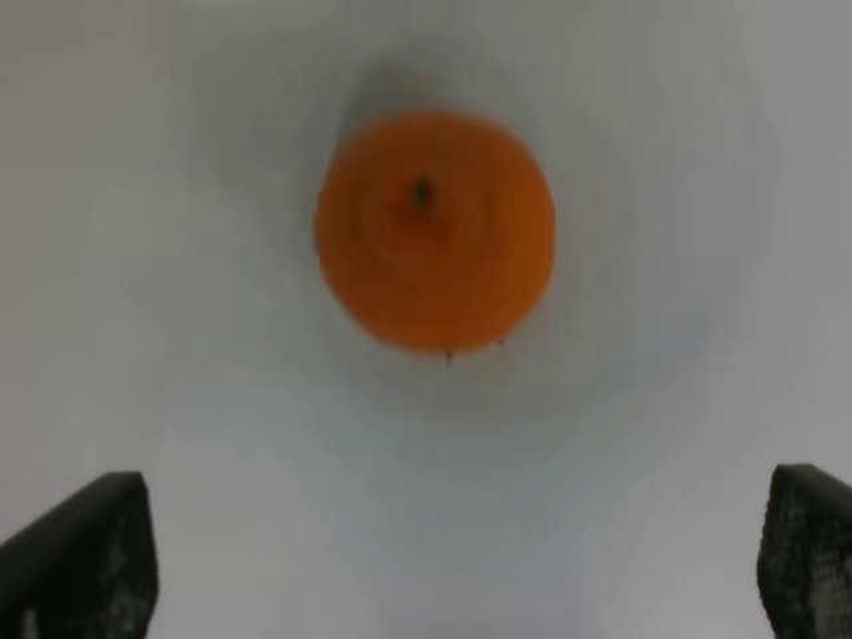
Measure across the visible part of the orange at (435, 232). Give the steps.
Physical span ≈ 8.2 cm
Edges: (314, 217), (553, 247)
Apparent span = √((553 − 314)² + (247 − 217)²) = 241 px
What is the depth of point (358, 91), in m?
0.319
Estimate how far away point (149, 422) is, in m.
0.305
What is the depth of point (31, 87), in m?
0.322
